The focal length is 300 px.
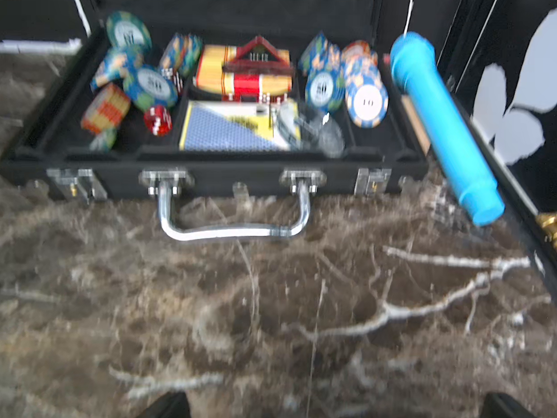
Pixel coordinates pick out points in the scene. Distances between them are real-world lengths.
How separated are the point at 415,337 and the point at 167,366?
0.484ft

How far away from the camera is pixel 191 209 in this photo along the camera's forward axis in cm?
24.1

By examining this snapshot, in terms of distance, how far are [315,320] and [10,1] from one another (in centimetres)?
46.6

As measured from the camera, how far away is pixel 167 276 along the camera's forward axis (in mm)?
209

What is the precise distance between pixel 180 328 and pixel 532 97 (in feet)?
1.337

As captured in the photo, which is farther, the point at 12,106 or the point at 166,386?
the point at 12,106

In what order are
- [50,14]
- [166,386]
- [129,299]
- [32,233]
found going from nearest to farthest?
[166,386], [129,299], [32,233], [50,14]

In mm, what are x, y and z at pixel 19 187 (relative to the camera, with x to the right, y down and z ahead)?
(-170, -12, 238)

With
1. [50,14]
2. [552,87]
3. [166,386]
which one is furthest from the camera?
[50,14]

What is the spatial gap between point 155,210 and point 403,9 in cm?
36.7

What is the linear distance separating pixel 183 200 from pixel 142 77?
0.117 meters

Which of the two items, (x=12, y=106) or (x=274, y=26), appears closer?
(x=12, y=106)

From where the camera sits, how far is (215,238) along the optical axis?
0.225m

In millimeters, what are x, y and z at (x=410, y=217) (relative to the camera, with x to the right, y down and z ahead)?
(109, 6, 233)

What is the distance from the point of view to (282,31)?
1.170 feet

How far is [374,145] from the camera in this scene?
25.9 centimetres

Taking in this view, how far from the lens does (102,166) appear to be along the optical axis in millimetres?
225

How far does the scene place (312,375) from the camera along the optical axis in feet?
0.541

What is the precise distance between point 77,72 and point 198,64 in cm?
10.1

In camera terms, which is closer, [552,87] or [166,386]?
[166,386]

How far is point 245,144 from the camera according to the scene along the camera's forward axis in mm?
247

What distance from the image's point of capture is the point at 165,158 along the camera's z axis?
0.229 metres

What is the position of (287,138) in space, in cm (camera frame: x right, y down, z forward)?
(1.0, -5.3, 25.2)
